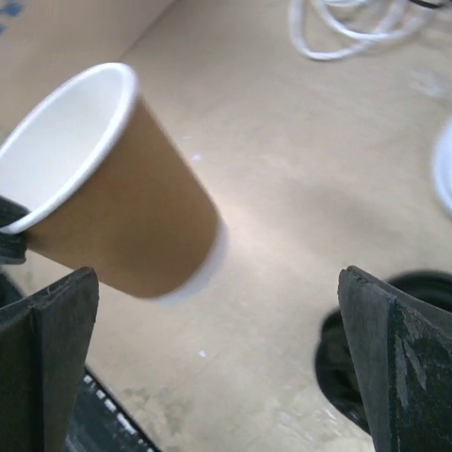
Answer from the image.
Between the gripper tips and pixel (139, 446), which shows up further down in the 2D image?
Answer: In the 2D image, pixel (139, 446) appears further down.
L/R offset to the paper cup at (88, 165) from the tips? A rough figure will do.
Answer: I'd say 42 mm to the left.
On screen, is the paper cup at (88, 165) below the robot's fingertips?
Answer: No.
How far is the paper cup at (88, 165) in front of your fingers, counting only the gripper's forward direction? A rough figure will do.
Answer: The paper cup at (88, 165) is 19 mm ahead.
